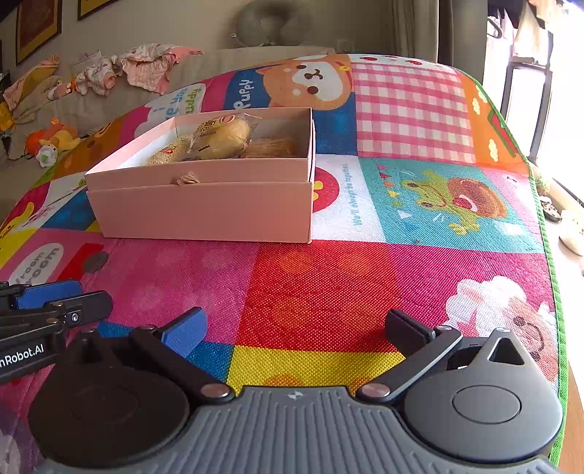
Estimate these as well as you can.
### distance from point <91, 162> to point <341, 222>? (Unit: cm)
45.6 cm.

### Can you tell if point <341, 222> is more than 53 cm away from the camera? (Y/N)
N.

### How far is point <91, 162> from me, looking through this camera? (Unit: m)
0.375 m.

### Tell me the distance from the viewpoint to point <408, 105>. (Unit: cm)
33.9 cm.

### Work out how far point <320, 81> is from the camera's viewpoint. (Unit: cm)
35.8 cm.

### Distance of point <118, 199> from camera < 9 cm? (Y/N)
N.

